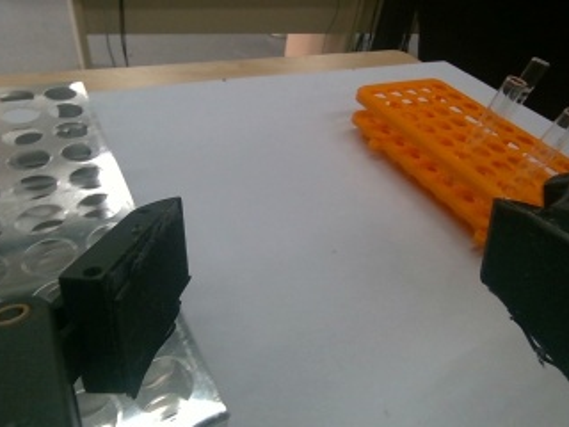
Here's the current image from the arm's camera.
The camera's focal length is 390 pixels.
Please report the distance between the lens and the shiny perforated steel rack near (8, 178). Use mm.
That's 186 millimeters.
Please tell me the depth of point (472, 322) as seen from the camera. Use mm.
Approximately 251 millimeters.
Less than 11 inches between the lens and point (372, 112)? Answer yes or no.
No
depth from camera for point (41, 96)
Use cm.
The camera is 24.5 centimeters from point (41, 96).
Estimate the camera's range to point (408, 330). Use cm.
Its depth is about 24.0 centimeters.
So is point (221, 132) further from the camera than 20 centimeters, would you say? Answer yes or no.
Yes
